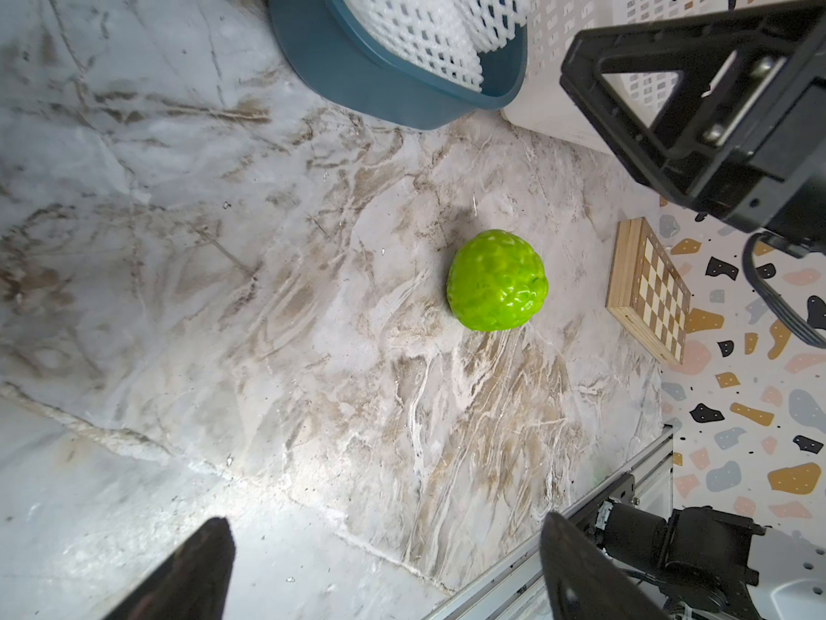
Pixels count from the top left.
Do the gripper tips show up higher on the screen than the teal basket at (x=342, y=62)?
no
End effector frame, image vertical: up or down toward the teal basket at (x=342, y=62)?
up
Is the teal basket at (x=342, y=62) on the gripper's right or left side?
left
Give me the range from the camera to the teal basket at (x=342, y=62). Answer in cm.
18.2
